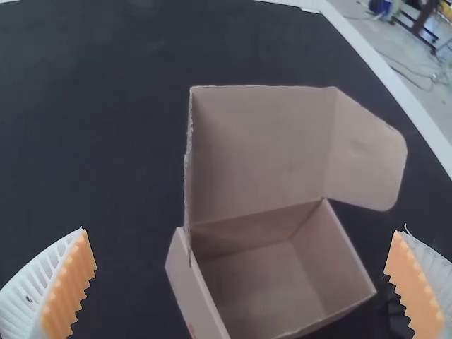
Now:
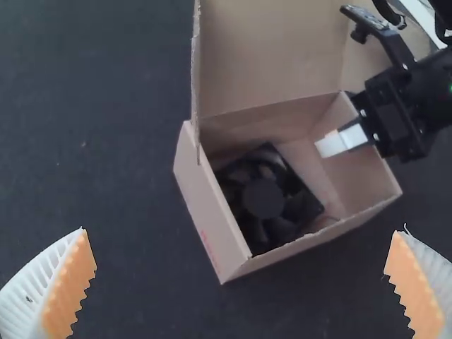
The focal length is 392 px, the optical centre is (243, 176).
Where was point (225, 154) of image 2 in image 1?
[214, 256]
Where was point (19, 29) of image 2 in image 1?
[23, 108]
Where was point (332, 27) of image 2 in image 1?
[319, 141]
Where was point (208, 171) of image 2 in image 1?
[198, 274]
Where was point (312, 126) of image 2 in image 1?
[296, 232]
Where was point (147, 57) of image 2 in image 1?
[144, 156]
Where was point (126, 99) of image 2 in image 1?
[123, 196]
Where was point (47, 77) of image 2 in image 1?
[49, 164]
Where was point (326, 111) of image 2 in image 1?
[310, 218]
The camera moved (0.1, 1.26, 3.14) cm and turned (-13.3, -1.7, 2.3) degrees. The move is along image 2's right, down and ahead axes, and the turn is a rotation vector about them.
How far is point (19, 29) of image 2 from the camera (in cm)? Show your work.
In image 1: (23, 108)
Lens distortion: too large to triangulate
Estimated depth ~ 42.3 cm
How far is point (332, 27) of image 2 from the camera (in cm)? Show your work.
In image 1: (319, 141)
Lens distortion: too large to triangulate
Estimated depth ~ 32.8 cm
